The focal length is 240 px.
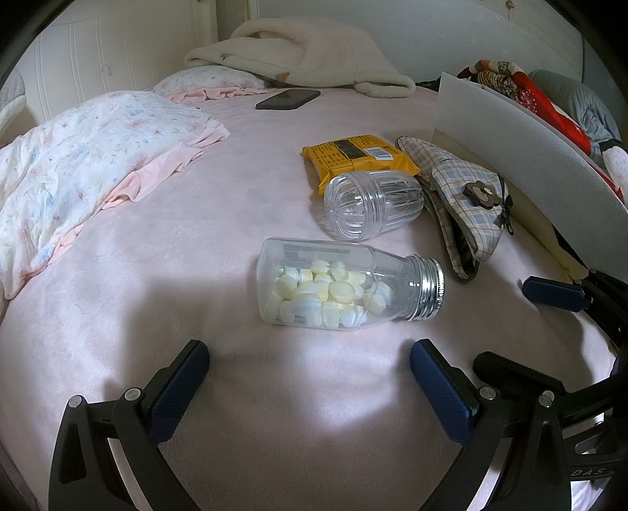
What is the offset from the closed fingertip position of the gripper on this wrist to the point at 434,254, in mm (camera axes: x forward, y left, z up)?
(9, -79, 46)

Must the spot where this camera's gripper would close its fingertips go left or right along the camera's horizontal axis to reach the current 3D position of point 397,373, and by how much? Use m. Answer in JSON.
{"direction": "right", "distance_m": 0.039}

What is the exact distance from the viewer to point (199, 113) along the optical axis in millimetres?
291

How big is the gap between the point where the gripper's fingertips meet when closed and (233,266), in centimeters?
5.9

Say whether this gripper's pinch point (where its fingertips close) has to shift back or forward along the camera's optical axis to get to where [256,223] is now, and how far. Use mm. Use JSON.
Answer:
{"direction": "forward", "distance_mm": 27}

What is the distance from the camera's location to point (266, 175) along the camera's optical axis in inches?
7.75

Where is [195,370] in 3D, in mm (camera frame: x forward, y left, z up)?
(87, 48, -41)

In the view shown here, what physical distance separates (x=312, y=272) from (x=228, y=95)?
23.81 inches

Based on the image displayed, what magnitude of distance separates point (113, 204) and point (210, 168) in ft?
0.38

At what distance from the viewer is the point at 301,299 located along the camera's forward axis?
0.320 ft

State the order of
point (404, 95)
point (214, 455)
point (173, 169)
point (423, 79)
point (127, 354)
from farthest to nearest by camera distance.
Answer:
point (423, 79)
point (404, 95)
point (173, 169)
point (127, 354)
point (214, 455)

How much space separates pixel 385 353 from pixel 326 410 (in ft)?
0.12

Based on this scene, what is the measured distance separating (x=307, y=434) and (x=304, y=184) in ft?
0.56

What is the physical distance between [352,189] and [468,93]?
160 millimetres

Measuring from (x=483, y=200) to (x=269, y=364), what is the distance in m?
0.15

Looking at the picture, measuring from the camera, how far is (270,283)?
0.312 feet

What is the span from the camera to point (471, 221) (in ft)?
0.35

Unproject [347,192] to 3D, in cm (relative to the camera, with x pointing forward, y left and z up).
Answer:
(12.8, -2.0, 4.4)

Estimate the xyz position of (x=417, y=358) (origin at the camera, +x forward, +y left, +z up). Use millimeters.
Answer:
(93, -46, -37)

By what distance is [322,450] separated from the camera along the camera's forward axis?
7.7 centimetres

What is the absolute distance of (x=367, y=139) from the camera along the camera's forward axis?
196 millimetres

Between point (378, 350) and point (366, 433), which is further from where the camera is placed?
point (378, 350)

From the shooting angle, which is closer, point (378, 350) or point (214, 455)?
point (214, 455)

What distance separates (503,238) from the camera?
15.0cm

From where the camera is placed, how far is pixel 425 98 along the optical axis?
0.53m

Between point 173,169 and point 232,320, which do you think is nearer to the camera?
point 232,320

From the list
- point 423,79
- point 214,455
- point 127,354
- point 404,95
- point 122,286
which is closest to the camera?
point 214,455
